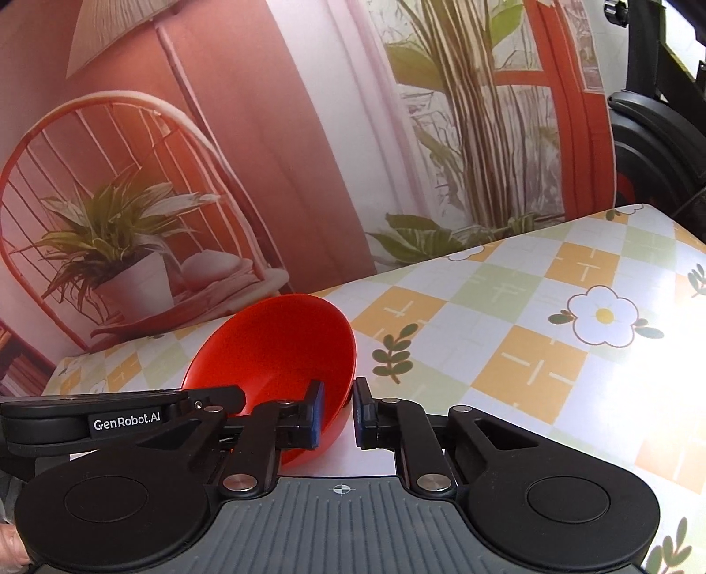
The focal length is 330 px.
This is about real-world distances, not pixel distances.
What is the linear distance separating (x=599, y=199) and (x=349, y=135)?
0.367 m

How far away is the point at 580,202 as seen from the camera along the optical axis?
355 millimetres

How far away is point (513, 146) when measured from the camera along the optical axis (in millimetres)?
324

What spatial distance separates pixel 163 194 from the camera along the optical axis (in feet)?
1.101

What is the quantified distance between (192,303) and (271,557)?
1.456ft

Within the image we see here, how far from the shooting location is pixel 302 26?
0.235 m

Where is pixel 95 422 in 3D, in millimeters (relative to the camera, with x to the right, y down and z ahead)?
(-94, 44, 96)

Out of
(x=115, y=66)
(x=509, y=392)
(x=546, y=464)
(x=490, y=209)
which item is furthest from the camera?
(x=490, y=209)

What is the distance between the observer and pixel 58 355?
0.464 m

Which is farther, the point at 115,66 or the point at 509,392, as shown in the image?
the point at 115,66

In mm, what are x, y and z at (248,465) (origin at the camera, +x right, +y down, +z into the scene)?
(-19, 33, 62)

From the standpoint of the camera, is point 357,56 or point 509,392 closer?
point 509,392

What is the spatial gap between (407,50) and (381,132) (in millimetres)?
101

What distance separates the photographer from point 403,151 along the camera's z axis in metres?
0.335

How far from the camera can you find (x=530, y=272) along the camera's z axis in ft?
0.735

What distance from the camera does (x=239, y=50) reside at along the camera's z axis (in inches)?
9.49

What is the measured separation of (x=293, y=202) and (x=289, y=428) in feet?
1.066

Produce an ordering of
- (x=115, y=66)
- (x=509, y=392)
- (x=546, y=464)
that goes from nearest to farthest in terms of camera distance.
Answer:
1. (x=546, y=464)
2. (x=509, y=392)
3. (x=115, y=66)

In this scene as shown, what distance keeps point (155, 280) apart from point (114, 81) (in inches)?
10.83

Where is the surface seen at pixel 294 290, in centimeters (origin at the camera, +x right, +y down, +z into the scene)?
(-6.0, -2.4, 44.6)

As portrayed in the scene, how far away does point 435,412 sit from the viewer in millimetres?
176

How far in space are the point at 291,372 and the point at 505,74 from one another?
38.1 centimetres

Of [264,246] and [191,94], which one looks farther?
[264,246]
